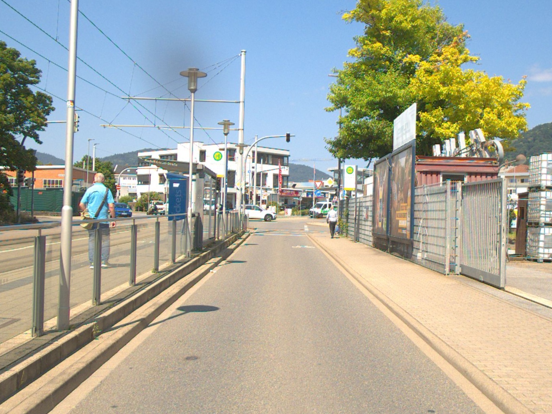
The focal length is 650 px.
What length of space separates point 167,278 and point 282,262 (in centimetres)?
753

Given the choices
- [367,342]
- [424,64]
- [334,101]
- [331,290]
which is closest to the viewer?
[367,342]

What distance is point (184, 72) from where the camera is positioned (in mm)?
15838

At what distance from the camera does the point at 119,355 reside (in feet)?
22.7

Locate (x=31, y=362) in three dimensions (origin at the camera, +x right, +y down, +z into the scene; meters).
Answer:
(-2.04, 1.24, 5.48)

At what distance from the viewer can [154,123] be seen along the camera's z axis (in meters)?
38.2

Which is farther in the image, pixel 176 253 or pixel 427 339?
pixel 176 253

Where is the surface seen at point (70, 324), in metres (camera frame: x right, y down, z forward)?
(-2.11, 1.15, 6.75)

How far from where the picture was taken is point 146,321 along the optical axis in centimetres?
846

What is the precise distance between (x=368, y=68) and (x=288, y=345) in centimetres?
2988

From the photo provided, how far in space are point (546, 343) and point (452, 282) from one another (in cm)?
603

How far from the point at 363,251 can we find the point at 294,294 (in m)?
10.9

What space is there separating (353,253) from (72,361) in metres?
16.1

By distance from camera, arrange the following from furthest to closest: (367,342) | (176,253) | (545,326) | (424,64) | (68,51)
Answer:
(424,64), (176,253), (545,326), (367,342), (68,51)

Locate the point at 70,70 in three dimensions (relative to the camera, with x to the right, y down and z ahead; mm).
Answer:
(-2087, -1323, 6676)

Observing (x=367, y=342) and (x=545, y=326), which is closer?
(x=367, y=342)

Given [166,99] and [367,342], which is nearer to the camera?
[367,342]

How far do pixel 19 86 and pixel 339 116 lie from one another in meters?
20.6

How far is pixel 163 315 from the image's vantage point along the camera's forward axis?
31.2 ft

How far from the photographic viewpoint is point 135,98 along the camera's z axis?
38.5 meters

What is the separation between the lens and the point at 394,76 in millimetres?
33250

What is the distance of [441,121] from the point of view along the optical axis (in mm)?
32414

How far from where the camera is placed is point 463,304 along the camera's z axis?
1011cm
